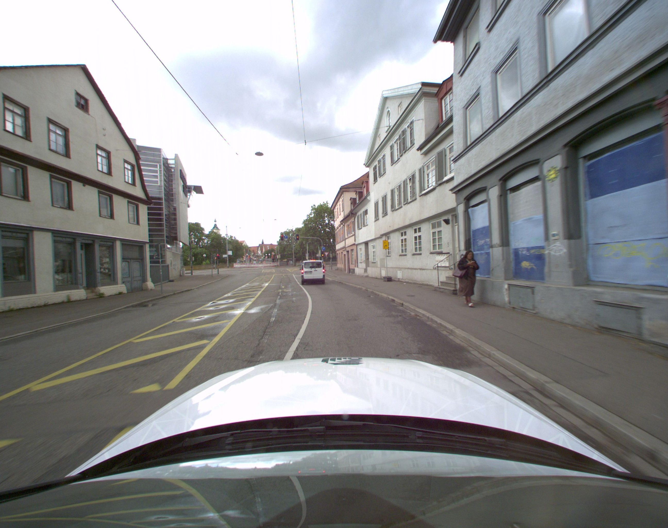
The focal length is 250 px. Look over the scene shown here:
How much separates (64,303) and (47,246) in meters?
2.79

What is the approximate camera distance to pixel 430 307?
7.45 metres

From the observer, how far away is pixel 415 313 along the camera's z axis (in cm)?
754

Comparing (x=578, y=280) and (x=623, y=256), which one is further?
(x=578, y=280)

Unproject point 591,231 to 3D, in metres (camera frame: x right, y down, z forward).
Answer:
(4.56, -0.56, 4.51)

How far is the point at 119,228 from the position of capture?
16406 mm

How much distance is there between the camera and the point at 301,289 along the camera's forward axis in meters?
15.8

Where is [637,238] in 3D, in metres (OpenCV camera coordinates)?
(4.56, -0.36, 3.81)

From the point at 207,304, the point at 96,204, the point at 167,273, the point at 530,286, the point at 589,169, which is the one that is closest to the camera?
the point at 589,169

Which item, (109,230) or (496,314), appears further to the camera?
(109,230)

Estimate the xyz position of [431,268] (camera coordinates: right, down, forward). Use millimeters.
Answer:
(4911, 310, 13256)

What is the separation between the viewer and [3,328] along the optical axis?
7259 millimetres

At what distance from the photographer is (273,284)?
801 inches

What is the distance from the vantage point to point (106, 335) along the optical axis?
617cm

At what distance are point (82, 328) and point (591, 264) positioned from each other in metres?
12.3

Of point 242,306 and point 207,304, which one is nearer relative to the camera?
point 242,306

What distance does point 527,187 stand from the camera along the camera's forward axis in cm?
587

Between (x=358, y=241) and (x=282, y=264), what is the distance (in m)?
38.0

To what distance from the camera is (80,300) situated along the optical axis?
13.3 m

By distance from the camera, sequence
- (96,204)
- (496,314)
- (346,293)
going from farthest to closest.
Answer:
(96,204)
(346,293)
(496,314)

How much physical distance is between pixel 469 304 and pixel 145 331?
28.6 feet

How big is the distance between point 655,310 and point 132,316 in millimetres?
12700

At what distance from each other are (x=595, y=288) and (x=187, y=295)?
58.8 feet
